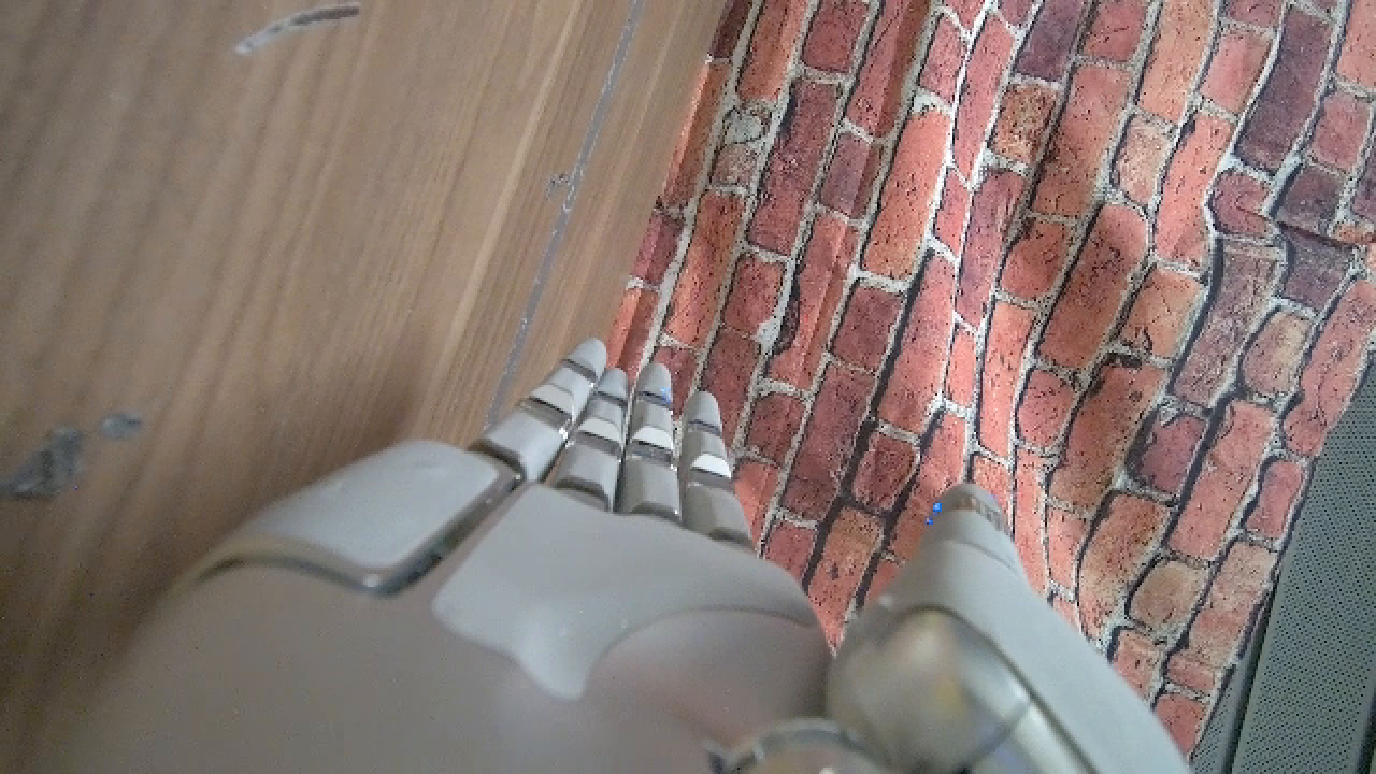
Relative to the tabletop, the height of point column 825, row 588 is 358 mm.
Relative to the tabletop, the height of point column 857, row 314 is 266 mm.
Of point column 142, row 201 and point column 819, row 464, point column 142, row 201 is lower.
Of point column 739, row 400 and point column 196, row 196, point column 739, row 400 is higher.
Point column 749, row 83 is 61 mm above the tabletop.
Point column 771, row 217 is 137 mm above the tabletop.
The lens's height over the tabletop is 119 mm.
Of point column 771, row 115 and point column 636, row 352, point column 771, row 115 is higher.
